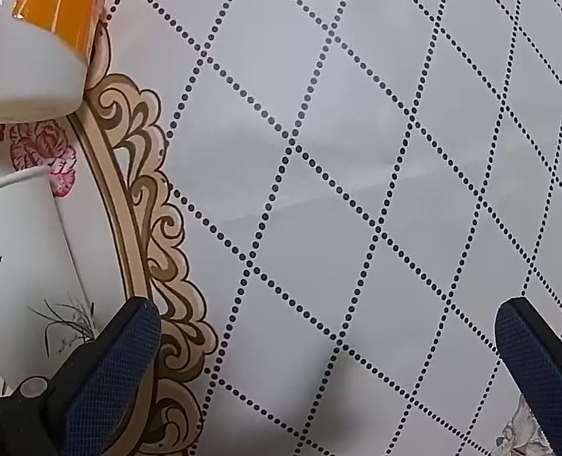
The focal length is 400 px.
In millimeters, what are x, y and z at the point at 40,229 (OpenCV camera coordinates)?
(-93, 3, 137)

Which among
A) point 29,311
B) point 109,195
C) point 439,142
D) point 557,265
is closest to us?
point 29,311

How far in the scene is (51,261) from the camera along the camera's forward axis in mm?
140

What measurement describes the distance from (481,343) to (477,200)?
8.9cm

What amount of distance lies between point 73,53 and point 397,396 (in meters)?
0.237

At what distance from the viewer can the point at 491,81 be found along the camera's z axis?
0.684 feet

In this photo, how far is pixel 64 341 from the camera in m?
0.140

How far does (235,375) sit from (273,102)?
0.456 ft

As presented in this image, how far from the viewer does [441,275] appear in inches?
8.35

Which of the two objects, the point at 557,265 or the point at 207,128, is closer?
the point at 207,128

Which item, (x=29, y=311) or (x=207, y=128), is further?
(x=207, y=128)

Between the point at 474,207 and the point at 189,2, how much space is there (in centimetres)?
19.3

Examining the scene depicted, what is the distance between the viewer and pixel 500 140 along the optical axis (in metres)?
0.212

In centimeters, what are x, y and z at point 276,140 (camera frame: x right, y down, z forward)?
(-0.3, -4.2, 19.2)

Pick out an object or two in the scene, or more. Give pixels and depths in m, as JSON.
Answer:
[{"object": "orange-and-white cup", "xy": [29, 9], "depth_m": 0.112}, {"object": "white diamond-patterned tablecloth", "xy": [363, 68], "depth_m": 0.196}]

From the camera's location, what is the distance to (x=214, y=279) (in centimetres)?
19.4

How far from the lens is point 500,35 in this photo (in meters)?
0.207

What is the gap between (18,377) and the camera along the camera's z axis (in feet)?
0.439
